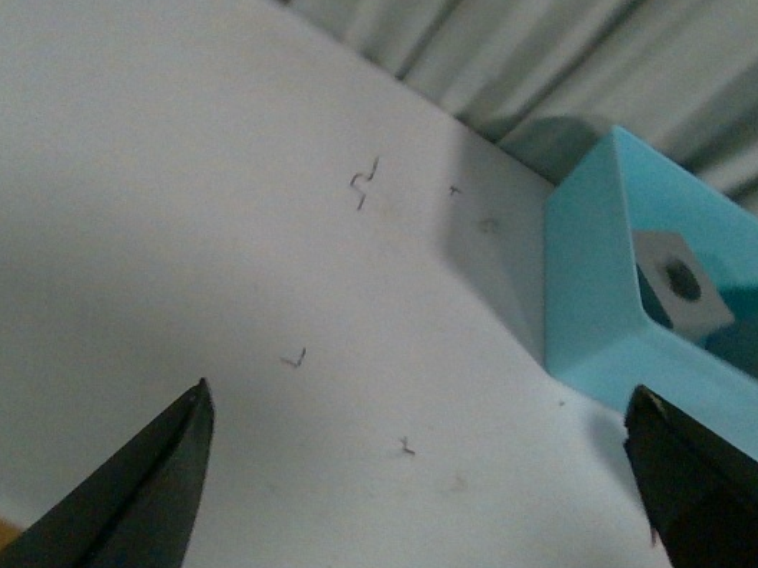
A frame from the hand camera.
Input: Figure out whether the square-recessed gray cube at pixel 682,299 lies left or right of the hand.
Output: right
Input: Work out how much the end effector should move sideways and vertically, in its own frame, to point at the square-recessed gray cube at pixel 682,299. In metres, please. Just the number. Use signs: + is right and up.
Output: [+0.250, -0.175]
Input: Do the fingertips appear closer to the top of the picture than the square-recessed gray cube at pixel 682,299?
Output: no
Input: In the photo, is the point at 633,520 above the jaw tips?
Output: no
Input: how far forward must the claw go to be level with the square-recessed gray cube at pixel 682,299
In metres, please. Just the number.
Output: 0.301
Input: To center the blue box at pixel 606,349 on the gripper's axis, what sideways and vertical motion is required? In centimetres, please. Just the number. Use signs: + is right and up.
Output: [+17.2, -18.5]
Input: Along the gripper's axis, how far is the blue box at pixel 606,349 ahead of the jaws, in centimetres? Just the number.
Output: 25.0
